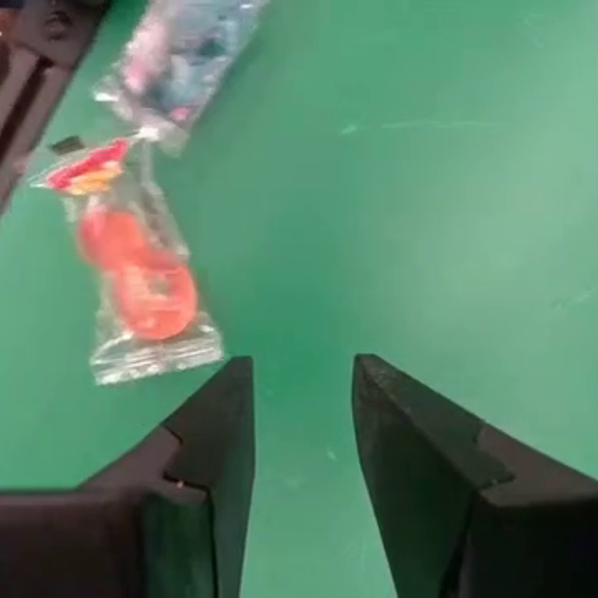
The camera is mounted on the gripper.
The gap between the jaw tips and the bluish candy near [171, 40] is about 4 inches.
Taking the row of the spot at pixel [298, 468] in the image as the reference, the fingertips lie above it.
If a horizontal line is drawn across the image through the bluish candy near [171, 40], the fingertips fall below it.
